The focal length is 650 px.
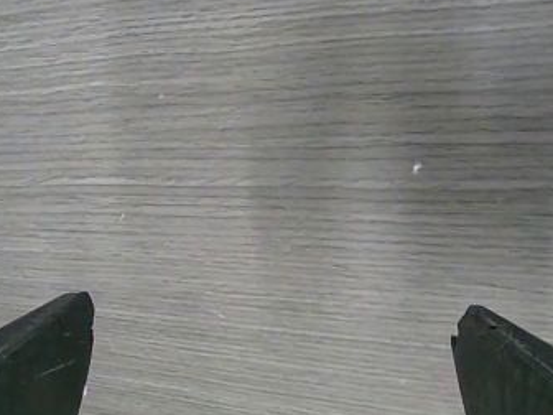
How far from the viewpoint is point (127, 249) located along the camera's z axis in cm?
24.9

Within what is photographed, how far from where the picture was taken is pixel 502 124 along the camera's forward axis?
18.7 cm

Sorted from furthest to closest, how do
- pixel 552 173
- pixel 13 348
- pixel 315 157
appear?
pixel 315 157 → pixel 552 173 → pixel 13 348

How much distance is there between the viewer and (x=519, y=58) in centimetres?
18.1

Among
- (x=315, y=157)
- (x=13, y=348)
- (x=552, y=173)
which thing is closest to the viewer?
(x=13, y=348)

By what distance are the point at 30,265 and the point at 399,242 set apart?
0.158 m

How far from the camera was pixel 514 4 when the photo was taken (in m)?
0.179

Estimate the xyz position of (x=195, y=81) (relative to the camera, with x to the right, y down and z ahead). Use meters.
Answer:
(-0.028, -0.043, 0.222)

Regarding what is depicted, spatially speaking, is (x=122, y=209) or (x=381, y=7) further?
(x=122, y=209)

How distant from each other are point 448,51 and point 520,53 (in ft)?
0.066

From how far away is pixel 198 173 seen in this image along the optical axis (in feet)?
0.753

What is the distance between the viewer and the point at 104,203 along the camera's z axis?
249mm

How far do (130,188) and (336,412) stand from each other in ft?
0.367

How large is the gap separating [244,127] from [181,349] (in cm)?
9.2

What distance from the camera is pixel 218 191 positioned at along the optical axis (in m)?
0.228

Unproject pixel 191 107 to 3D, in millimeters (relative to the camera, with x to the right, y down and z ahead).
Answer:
(-29, -34, 225)

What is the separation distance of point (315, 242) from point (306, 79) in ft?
0.176

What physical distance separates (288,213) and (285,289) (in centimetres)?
2.8

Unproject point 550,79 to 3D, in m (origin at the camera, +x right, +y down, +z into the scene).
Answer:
(0.076, -0.035, 0.179)

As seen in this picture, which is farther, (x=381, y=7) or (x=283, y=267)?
(x=283, y=267)

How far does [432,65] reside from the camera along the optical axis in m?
0.191

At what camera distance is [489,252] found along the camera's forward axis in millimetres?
196

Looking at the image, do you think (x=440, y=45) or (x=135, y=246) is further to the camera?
(x=135, y=246)
